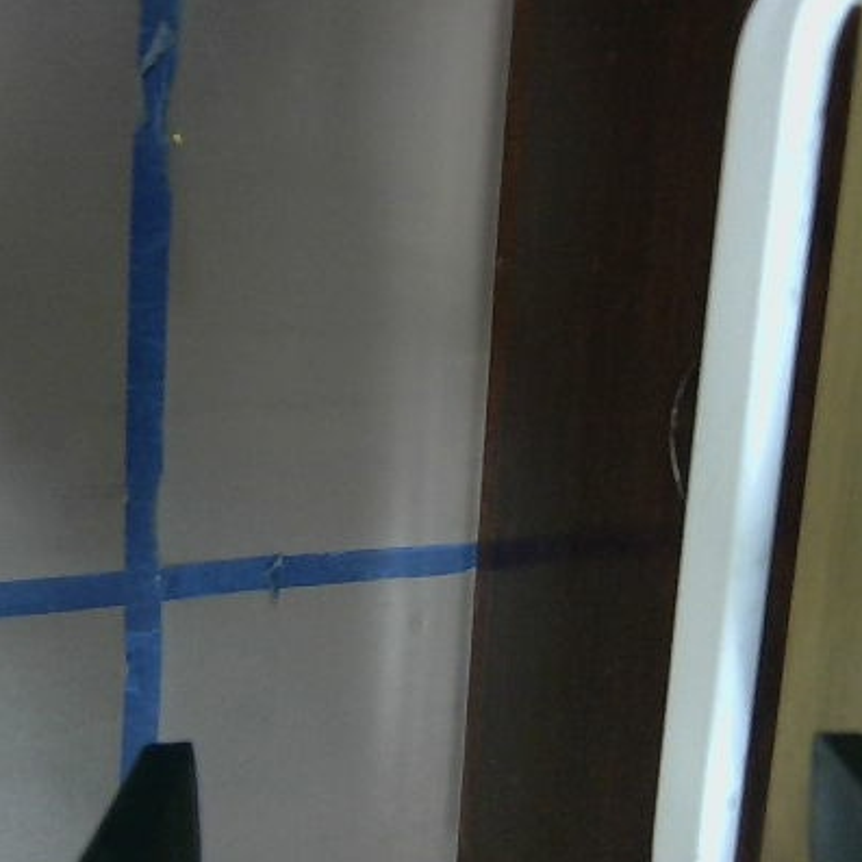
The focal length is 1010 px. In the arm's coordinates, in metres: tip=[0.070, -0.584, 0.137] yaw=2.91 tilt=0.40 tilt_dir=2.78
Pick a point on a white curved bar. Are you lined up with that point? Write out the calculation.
White curved bar: at (800, 9)
Spot straight below the gripper: (269, 525)
Offset right in the image: about 0.040 m
Offset up in the image: about 0.113 m
Image right, in the arm's axes = (cos(yaw), sin(yaw)) = (cos(2.91), sin(2.91)) = (-0.973, 0.230)
Image up, in the arm's axes = (-sin(yaw), cos(yaw)) = (-0.230, -0.973)
Move = offset right * image right + offset up * image up = 0.040 * (-0.973, 0.230) + 0.113 * (-0.230, -0.973) = (-0.065, -0.101) m
Goal = tip + move = (0.070, -0.584) + (-0.065, -0.101) = (0.005, -0.685) m
Distance to move = sqrt((-0.065)^2 + (-0.101)^2) = 0.120 m
Lined up (within 0.02 m)? 0.120 >= 0.02, so no
